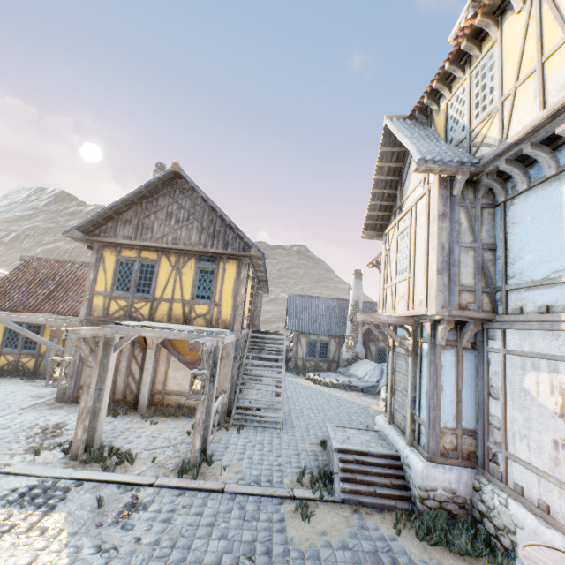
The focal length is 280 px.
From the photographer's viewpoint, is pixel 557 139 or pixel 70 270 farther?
pixel 70 270

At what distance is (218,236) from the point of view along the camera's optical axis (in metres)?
10.8

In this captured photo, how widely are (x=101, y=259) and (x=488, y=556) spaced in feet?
43.0

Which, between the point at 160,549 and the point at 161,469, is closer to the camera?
the point at 160,549

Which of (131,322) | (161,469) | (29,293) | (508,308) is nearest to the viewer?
(508,308)

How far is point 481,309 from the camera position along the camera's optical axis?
565cm

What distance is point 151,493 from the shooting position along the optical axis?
218 inches

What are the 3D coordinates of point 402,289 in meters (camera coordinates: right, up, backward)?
(3.28, -0.18, -7.73)

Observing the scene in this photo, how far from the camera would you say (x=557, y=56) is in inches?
166

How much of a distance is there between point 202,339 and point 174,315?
15.9 ft

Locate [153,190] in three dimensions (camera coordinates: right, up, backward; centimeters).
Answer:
(-491, 351, -1073)

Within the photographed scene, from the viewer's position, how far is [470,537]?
4.82 metres

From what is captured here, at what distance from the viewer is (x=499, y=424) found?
530 centimetres

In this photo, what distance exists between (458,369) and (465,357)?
304 millimetres

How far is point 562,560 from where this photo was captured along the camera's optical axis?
131 inches

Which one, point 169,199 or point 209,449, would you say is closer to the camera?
point 209,449

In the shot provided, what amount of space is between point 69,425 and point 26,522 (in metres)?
4.32

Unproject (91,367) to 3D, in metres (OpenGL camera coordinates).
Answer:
(-4.53, -2.02, -6.70)

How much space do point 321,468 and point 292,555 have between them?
8.70 ft

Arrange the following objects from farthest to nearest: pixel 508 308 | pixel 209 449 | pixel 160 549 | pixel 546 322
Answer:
pixel 209 449 → pixel 508 308 → pixel 546 322 → pixel 160 549

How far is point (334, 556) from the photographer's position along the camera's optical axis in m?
4.43

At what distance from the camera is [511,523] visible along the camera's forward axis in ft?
15.1

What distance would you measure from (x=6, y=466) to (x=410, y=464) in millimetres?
8459
